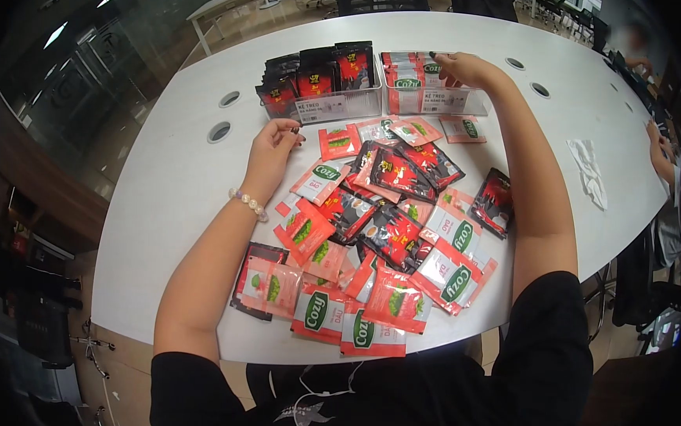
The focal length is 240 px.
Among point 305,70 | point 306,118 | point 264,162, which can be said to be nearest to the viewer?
point 264,162

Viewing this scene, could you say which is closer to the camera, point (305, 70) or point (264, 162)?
point (264, 162)

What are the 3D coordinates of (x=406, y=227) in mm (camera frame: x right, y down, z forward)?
(83, 19, 293)

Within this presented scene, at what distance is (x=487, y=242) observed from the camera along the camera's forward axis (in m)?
0.274

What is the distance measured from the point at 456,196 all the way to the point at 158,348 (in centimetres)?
44.3

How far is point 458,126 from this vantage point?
0.361 metres

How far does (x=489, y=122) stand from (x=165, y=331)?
0.593m

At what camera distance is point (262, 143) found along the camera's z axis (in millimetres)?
311

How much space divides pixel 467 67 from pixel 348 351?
39.1 cm

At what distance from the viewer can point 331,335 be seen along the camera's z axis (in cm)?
25.6

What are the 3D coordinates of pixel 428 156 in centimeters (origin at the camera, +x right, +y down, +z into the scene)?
(13.2, -8.4, 33.5)

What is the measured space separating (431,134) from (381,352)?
323 millimetres

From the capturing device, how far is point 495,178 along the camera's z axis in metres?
0.307

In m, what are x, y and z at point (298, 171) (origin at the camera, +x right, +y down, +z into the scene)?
(-0.066, -0.064, 0.369)

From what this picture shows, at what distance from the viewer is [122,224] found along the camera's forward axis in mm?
449

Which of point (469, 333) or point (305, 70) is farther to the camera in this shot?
point (305, 70)

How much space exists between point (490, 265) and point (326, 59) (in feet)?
1.328

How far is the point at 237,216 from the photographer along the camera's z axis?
29.4 cm

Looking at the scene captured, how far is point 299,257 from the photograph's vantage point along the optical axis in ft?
0.976

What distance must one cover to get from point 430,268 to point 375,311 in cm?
7.9

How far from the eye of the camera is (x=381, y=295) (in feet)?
0.847

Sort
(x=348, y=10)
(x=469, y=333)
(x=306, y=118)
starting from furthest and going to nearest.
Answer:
(x=348, y=10) → (x=306, y=118) → (x=469, y=333)

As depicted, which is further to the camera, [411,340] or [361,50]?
[361,50]
